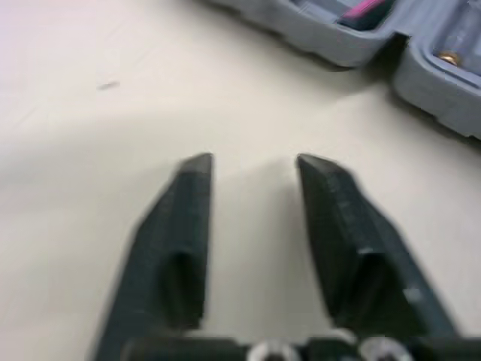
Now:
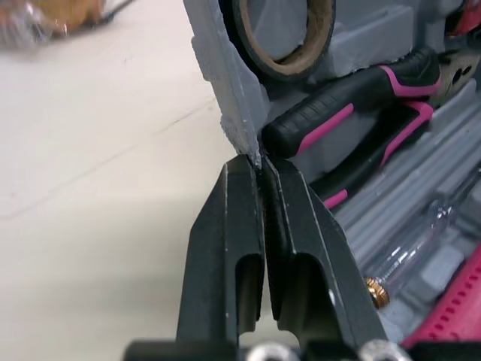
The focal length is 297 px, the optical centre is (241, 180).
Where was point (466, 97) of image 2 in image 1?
out of view
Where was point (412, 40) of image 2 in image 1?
out of view
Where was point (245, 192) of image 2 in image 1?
on the gripper
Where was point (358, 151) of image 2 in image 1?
out of view
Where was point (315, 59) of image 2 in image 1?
out of view
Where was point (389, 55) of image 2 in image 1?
out of view
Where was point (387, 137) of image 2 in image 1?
out of view
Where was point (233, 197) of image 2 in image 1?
on the gripper
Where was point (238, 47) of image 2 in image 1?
out of view
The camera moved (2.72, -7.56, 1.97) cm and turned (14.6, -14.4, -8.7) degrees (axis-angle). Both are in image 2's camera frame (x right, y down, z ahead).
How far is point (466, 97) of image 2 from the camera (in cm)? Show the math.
Same point in image 1: out of view, so can't triangulate
Depth ≈ 16.7 cm
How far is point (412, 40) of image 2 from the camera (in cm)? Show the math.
Same point in image 1: out of view, so can't triangulate
Depth ≈ 14.1 cm
